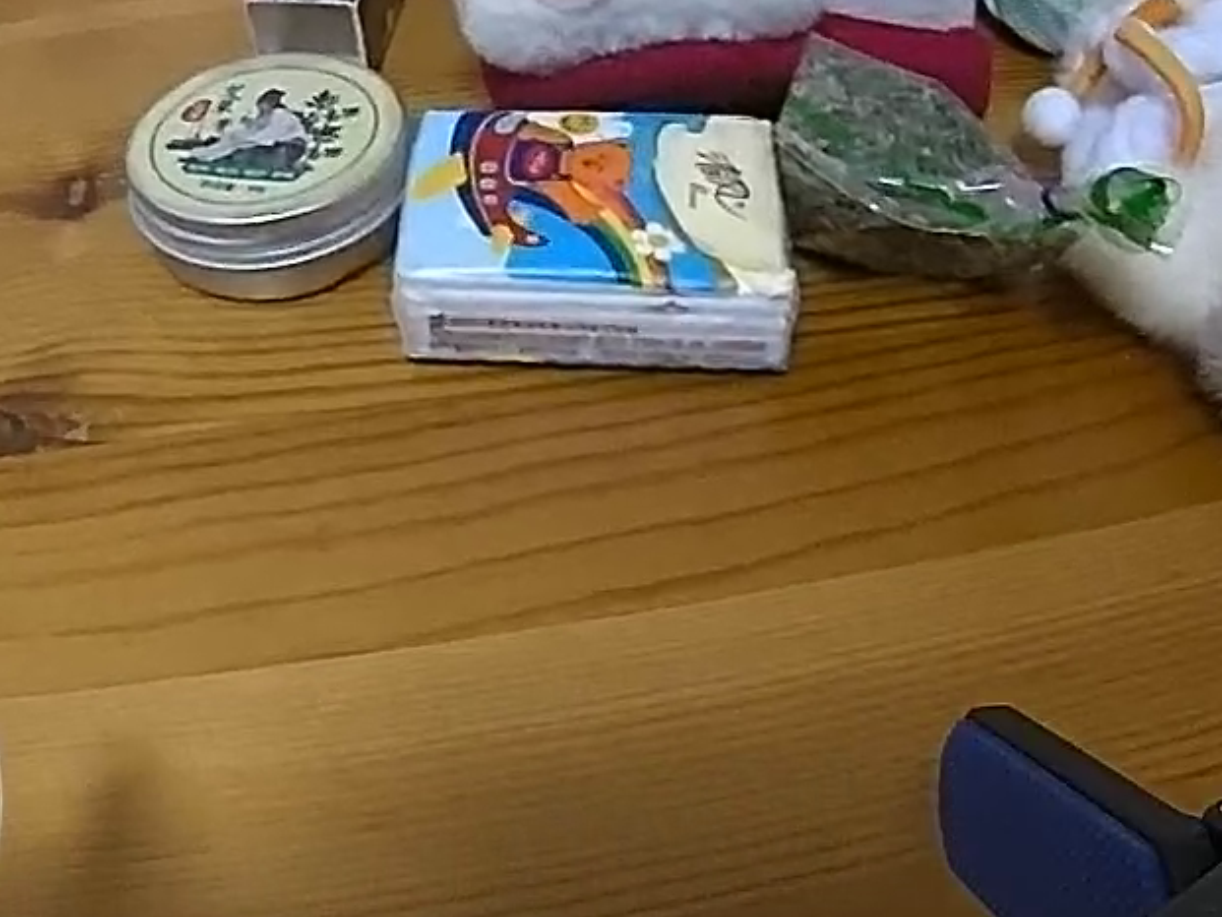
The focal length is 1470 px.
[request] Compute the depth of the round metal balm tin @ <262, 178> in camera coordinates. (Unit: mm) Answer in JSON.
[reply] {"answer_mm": 255}
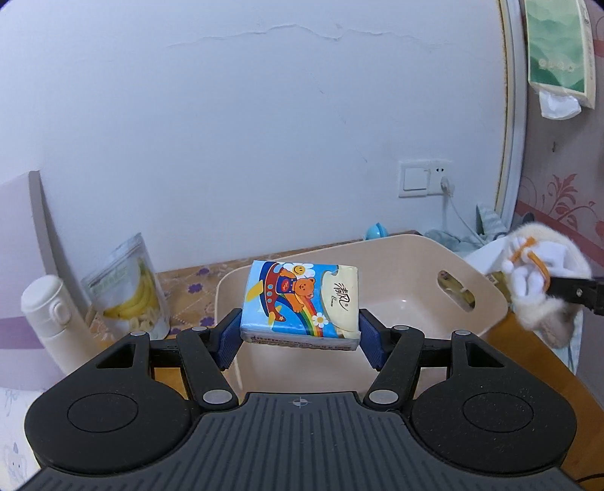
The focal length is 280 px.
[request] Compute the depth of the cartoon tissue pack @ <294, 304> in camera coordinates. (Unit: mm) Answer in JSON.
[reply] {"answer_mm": 139}
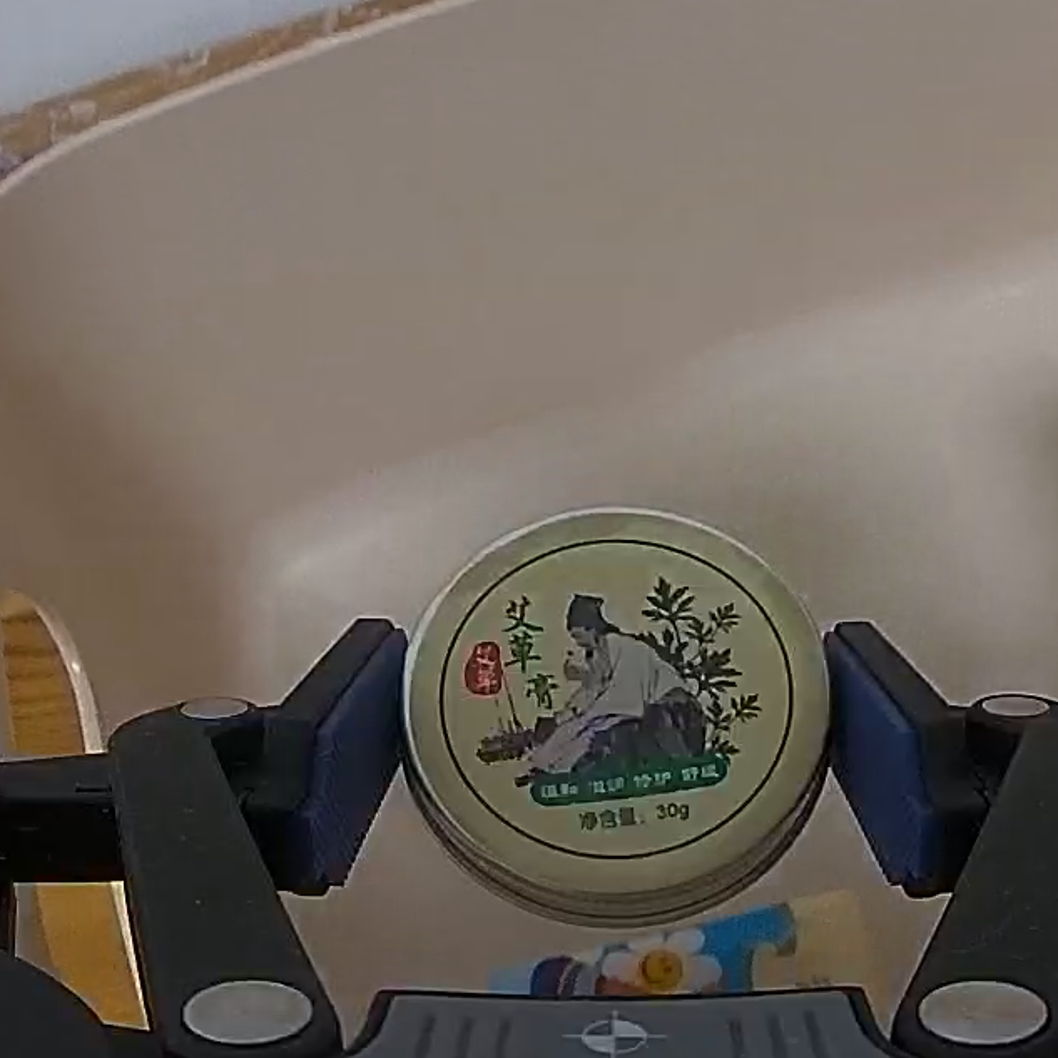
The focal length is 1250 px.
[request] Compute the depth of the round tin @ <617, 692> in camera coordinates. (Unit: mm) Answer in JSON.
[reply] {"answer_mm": 136}
